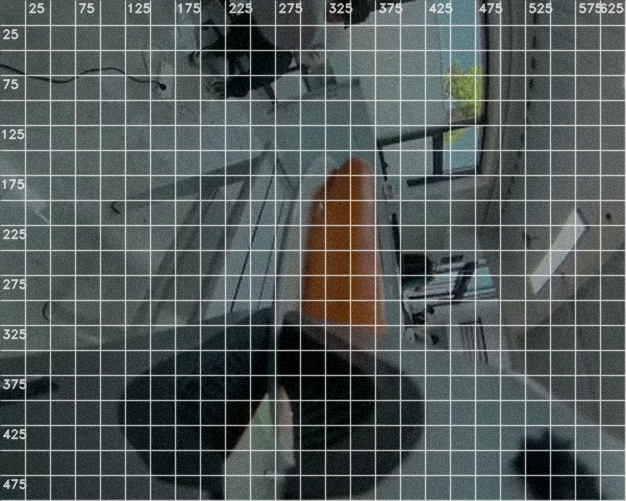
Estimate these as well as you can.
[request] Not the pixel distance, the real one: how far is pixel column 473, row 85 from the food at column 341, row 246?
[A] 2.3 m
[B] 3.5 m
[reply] B
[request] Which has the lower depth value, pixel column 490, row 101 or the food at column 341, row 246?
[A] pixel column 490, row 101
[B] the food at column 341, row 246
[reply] B
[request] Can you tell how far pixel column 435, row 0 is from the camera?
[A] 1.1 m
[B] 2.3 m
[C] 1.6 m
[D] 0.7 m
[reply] C
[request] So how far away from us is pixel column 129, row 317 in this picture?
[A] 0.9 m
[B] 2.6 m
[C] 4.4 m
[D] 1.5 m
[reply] A
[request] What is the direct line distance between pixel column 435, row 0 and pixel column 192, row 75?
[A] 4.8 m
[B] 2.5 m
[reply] B
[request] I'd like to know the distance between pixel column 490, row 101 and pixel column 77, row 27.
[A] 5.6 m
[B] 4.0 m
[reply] B
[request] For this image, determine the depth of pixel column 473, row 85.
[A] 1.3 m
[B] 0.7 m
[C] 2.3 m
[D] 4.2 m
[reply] C
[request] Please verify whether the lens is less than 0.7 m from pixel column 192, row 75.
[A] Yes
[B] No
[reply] B
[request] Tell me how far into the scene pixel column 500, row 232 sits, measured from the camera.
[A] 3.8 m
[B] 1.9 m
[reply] A
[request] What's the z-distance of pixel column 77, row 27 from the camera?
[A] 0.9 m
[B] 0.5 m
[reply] B
